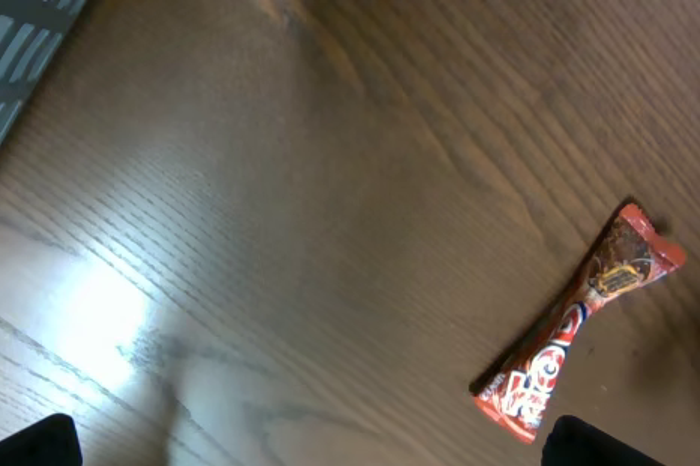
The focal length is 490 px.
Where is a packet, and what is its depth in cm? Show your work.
Position in the image: (631, 256)
Edge pixels: (495, 420), (654, 232)
Size in pixels = sqrt((654 - 495)^2 + (420 - 232)^2) = 246 px
Actual size: about 17.0 cm
Distance from the camera = focal length * actual size / size in pixels = 490 * 17.0 / 246 = 33.9 cm
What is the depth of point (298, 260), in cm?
31.8
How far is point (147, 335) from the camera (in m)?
0.32
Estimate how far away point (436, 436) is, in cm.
37.5
